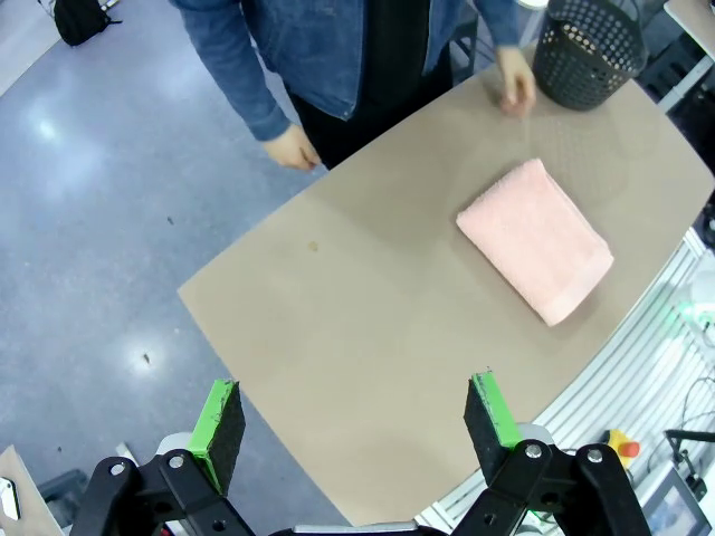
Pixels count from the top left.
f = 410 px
Input: For this image, determine the depth of the spot at (162, 53).
Output: about 1.94 m
Input: For this image, determine the depth of the spot at (87, 121).
Output: about 1.86 m
Input: For this image, determine the depth of the spot at (280, 307).
Output: about 0.71 m
Input: For this image, determine the depth of the spot at (143, 50).
Output: about 1.96 m
Input: For this image, determine the depth of the spot at (117, 276).
Output: about 1.65 m
Input: For this image, determine the depth of the spot at (374, 83).
Output: about 0.69 m
Input: What's the z-distance of the spot at (11, 259) from the camera?
Output: about 1.69 m
Input: how far the spot at (280, 307) from the spot at (117, 276)
Output: about 1.35 m
